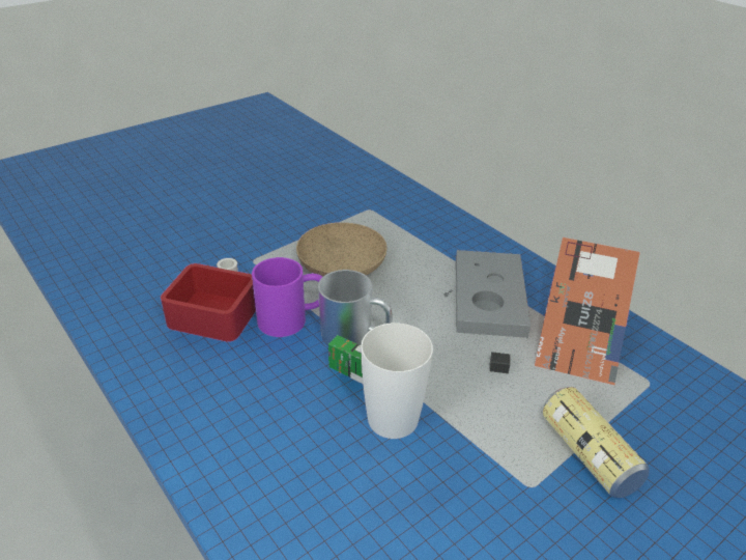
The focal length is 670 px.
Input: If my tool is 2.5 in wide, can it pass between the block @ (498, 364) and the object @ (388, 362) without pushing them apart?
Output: Yes
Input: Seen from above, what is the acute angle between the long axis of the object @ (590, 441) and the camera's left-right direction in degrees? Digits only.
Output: 66
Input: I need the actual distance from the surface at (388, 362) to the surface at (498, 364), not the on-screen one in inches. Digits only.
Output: 6.5
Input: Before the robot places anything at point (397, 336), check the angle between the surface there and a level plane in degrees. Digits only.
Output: 88
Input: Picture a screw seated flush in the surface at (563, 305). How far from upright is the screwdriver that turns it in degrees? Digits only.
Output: 38
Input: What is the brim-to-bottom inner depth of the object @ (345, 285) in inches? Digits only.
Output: 3.4
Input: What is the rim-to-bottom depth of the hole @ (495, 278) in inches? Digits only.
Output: 0.2
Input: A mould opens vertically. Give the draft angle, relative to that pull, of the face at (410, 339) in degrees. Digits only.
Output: 2
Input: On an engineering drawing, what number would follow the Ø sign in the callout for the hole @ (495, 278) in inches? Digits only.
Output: 1.0
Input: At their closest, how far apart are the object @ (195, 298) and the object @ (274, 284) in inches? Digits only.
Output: 0.4
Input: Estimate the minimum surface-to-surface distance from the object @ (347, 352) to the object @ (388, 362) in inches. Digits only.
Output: 1.3
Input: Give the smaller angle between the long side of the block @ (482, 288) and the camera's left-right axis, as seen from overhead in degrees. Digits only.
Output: 85
